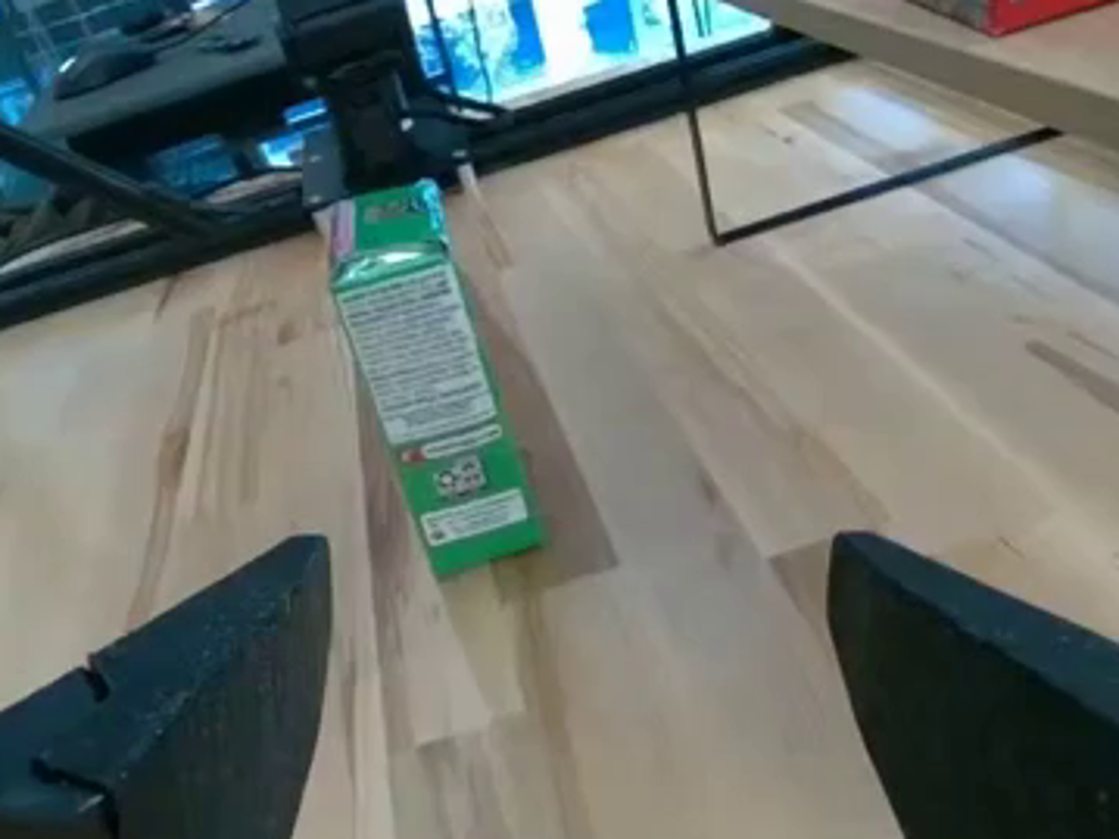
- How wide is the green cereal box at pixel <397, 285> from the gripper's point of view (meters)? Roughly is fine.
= 0.04
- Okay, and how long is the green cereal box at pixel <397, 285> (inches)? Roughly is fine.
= 5
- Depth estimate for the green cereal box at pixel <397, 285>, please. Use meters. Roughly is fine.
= 0.31
